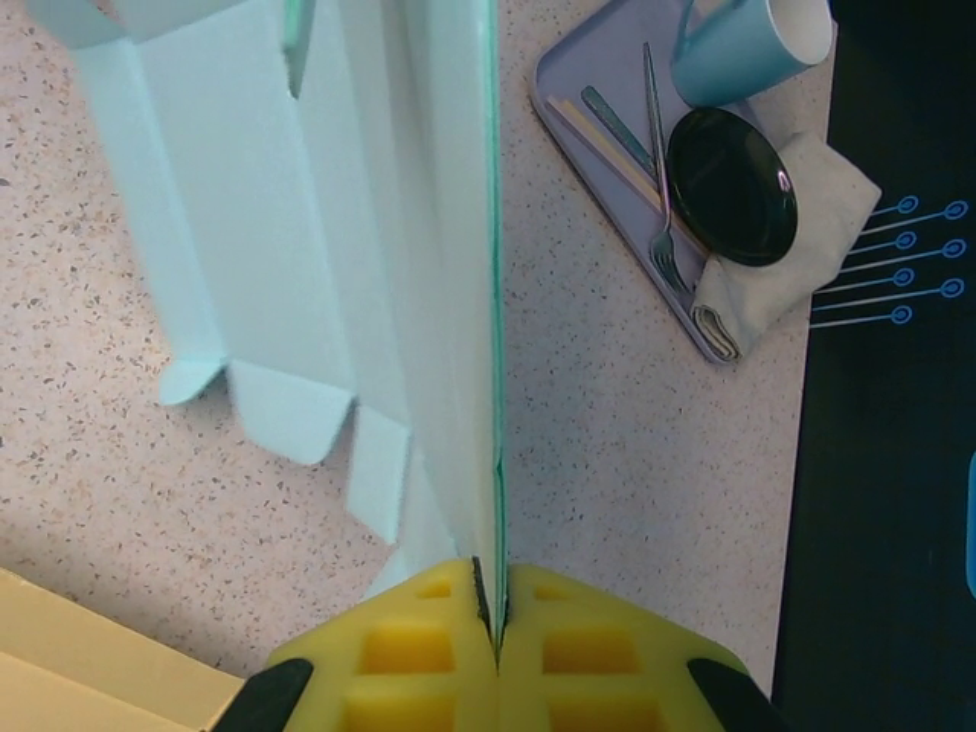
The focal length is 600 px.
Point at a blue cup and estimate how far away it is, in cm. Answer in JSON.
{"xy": [748, 43], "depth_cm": 45.2}
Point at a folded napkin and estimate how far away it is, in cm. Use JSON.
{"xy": [825, 195], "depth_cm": 56.0}
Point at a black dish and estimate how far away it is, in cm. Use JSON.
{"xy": [732, 183], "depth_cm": 52.9}
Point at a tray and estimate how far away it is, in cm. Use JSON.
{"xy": [606, 61], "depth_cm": 48.5}
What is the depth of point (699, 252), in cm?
52.0
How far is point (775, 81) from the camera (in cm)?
47.6
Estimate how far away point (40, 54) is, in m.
0.295
